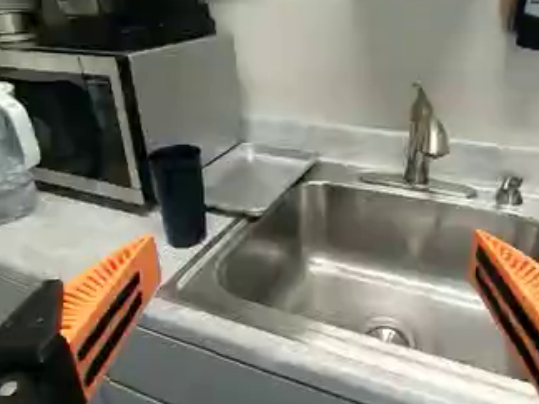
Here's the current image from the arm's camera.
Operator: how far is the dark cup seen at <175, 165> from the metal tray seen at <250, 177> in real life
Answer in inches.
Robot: 12.1
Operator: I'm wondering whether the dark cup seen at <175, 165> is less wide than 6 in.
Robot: yep
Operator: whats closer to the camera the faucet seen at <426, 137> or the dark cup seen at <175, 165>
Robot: dark cup
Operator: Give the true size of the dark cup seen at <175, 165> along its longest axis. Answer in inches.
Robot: 7.2
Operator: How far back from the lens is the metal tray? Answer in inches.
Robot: 38.1
